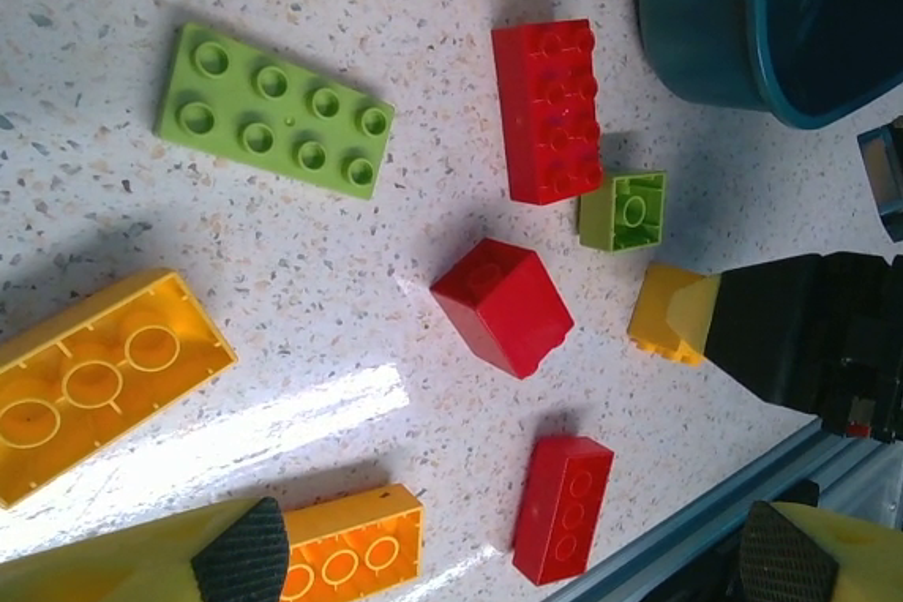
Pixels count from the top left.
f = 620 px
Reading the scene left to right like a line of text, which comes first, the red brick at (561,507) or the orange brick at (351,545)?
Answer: The orange brick
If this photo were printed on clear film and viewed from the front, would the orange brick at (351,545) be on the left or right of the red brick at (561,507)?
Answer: Left
